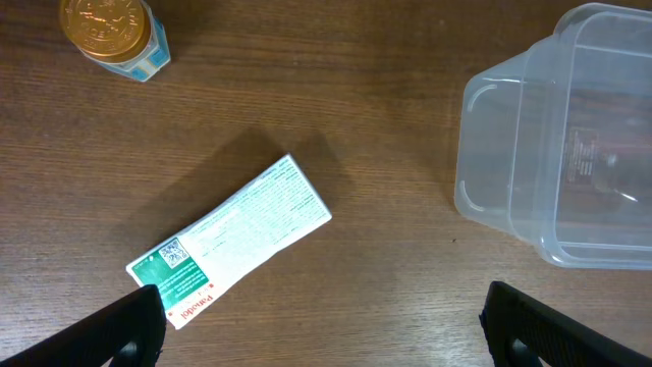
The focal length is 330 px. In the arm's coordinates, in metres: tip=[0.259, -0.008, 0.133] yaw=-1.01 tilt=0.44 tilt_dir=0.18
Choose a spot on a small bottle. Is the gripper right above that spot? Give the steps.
Small bottle: pixel (114, 30)
Spot straight below the gripper: (293, 229)
Offset right in the image ~ -0.092 m
Offset up in the image ~ 0.106 m
Image right, in the arm's axes = (cos(yaw), sin(yaw)) = (cos(-1.01), sin(-1.01)) = (0.532, -0.847)
Image up, in the arm's axes = (-sin(yaw), cos(yaw)) = (0.847, 0.532)
Move = offset right * image right + offset up * image up = -0.092 * (0.532, -0.847) + 0.106 * (0.847, 0.532) = (0.041, 0.134) m
Goal = tip + move = (0.259, -0.008) + (0.041, 0.134) = (0.300, 0.126) m
Length of the move = sqrt(0.041**2 + 0.134**2) = 0.140 m
Lined up (within 0.02 m)? 0.140 >= 0.02, so no
